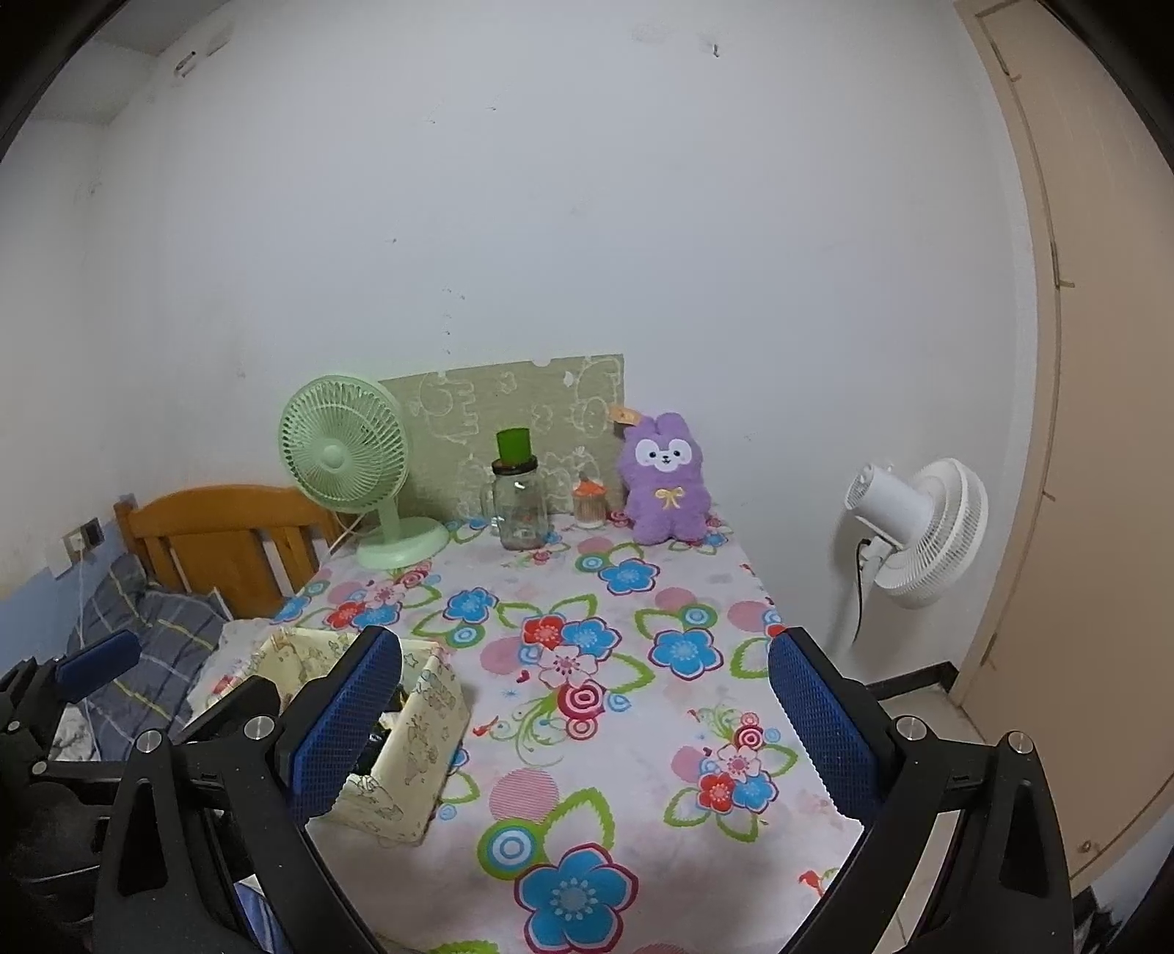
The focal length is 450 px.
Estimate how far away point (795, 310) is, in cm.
69.6
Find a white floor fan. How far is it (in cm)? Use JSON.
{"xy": [927, 521], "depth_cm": 62.0}
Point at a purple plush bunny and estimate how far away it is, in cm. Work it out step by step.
Location: (670, 501)
Endpoints: (627, 486), (700, 473)
Size in the image = sqrt((700 - 627)**2 + (486 - 473)**2) = 74 px
Real size ~ 11.9 cm
Distance = focal length * real size / size in the image = 450 * 11.9 / 74 = 72.4 cm
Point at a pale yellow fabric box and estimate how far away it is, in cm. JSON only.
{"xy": [389, 803], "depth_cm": 23.3}
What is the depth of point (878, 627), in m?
0.967
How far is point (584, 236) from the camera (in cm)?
66.3
